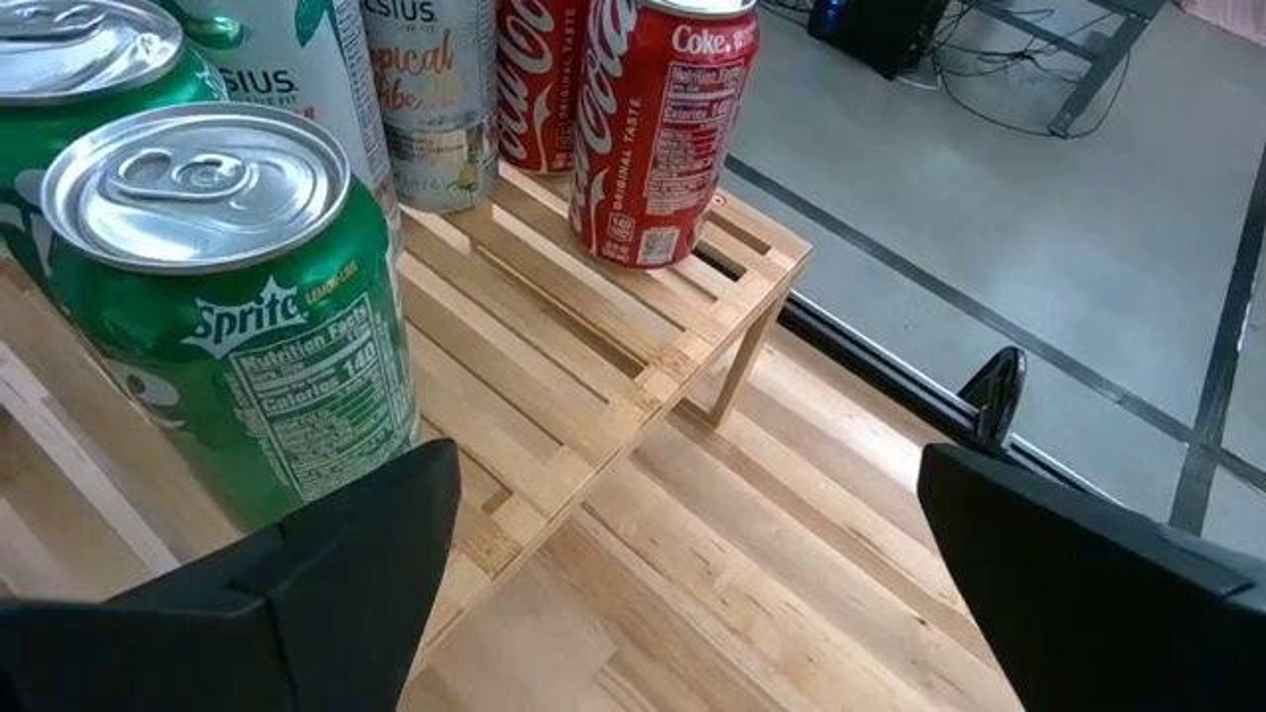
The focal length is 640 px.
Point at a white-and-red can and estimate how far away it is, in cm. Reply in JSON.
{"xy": [665, 70], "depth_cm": 22.2}
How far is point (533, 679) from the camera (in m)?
0.35
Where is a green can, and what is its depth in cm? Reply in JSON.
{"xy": [226, 289], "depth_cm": 12.1}
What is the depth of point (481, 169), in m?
0.30
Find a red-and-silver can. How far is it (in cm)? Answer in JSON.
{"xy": [529, 40], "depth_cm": 27.4}
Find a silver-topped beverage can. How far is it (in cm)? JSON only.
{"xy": [432, 36], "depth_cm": 23.8}
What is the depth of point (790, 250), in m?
0.34
